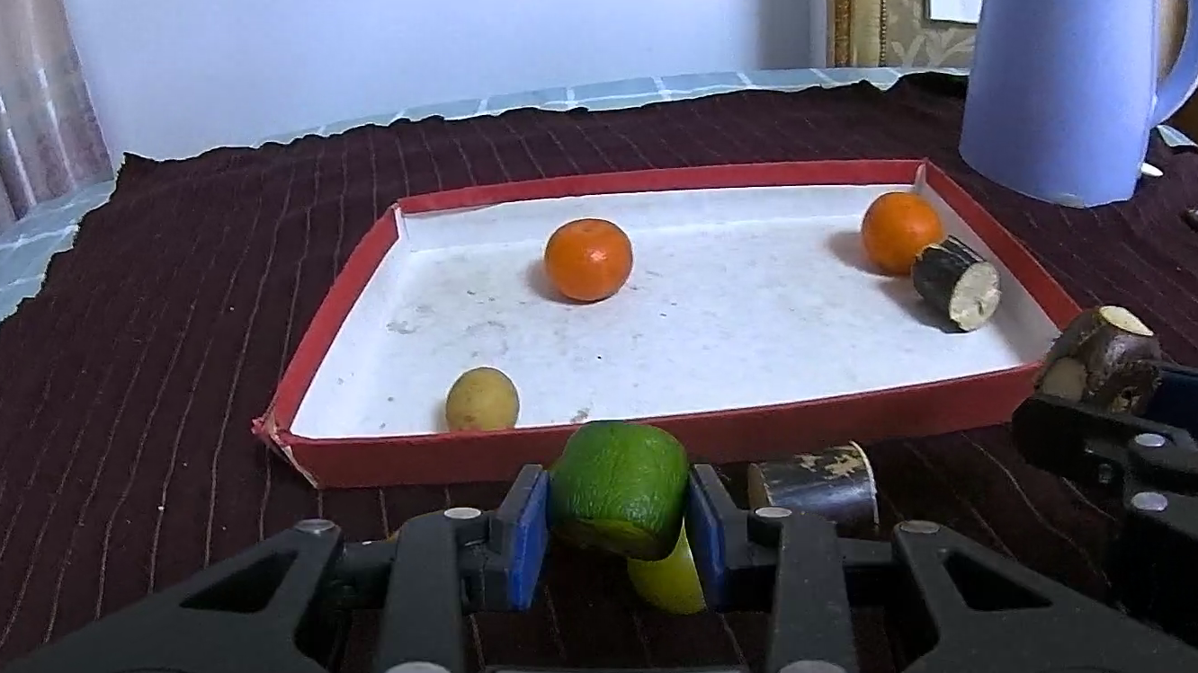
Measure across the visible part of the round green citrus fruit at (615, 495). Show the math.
Actual span ≈ 2.9 cm
Edge pixels: (606, 550), (628, 422)
Apparent span = √((628 - 606)² + (550 - 422)²) = 130 px
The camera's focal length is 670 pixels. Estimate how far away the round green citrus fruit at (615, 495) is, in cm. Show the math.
Depth = focal length × actual span / apparent span = 670 × 2.9 / 130 = 14.9 cm
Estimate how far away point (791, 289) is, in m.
0.319
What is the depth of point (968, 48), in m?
0.749
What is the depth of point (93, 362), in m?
0.317
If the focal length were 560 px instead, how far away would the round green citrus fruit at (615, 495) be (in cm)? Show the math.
Depth = focal length × actual span / apparent span = 560 × 2.9 / 130 = 12.5 cm
